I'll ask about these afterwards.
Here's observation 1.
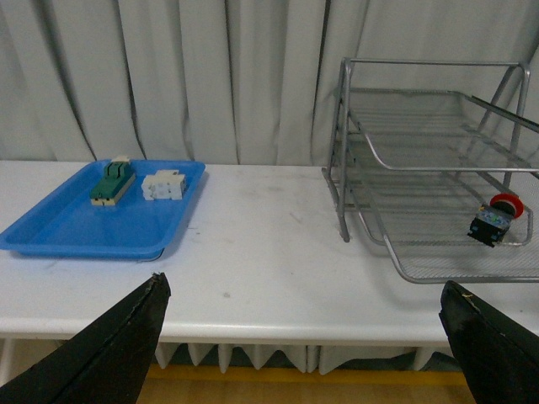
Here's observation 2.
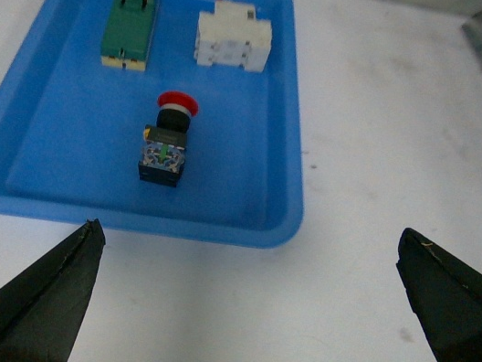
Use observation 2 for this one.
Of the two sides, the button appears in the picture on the left.
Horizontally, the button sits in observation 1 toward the right.
